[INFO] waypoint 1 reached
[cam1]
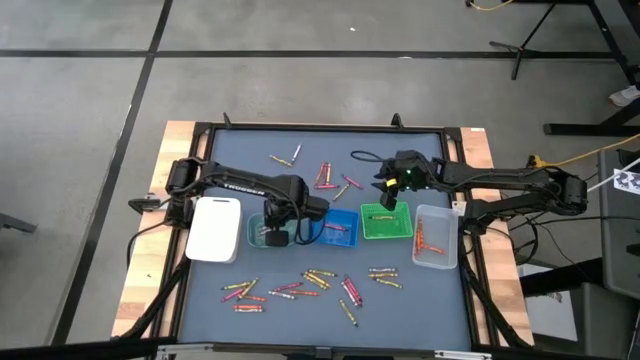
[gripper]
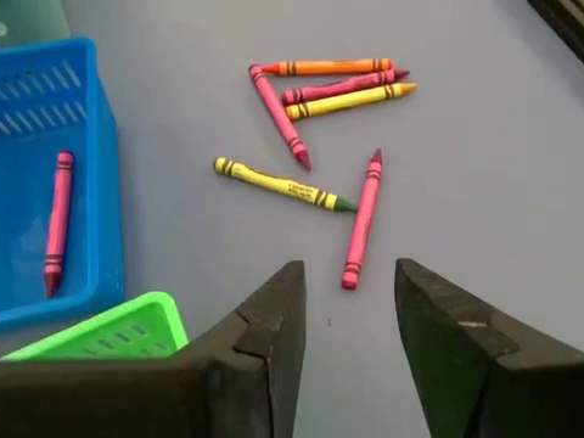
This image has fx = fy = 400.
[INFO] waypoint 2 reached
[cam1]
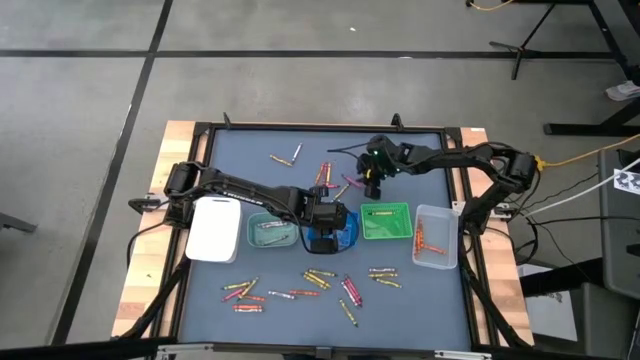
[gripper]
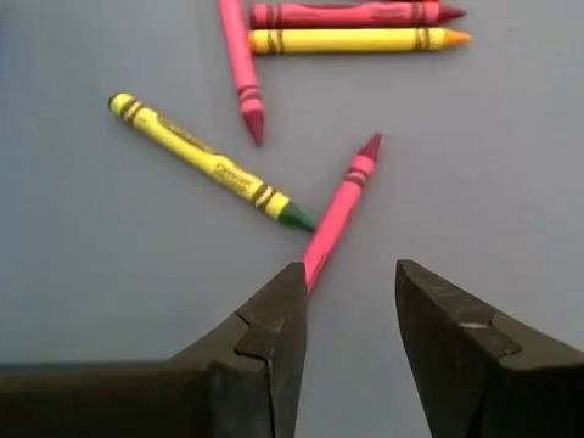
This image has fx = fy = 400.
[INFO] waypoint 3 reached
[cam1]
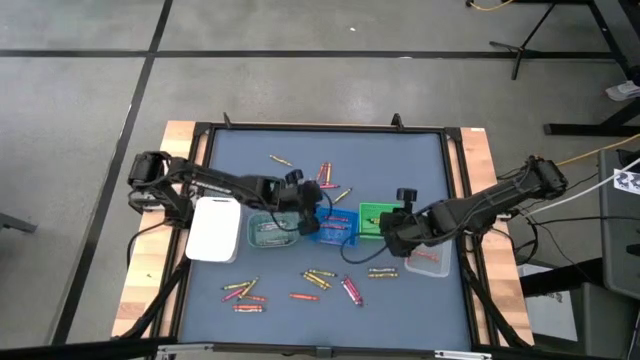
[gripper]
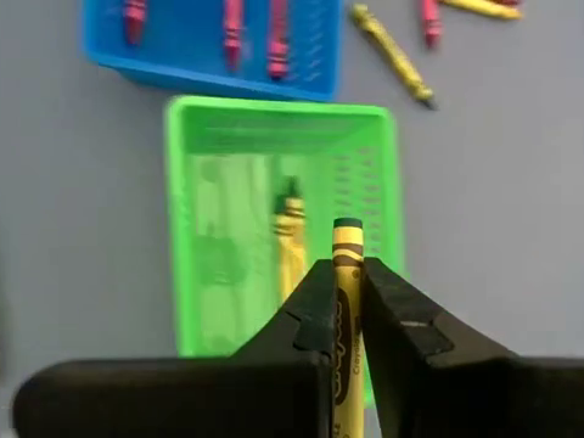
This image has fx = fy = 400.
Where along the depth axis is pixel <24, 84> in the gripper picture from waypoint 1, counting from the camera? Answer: approximately 234 mm
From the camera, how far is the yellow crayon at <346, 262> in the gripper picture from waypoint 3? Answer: approximately 101 mm
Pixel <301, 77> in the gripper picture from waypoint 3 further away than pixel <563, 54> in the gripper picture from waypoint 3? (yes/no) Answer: no
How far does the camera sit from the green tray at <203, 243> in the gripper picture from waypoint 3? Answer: approximately 225 mm
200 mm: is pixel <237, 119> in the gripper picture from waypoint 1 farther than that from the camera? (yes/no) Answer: yes
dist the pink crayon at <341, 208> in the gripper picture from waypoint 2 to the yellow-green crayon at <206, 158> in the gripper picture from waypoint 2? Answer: approximately 53 mm
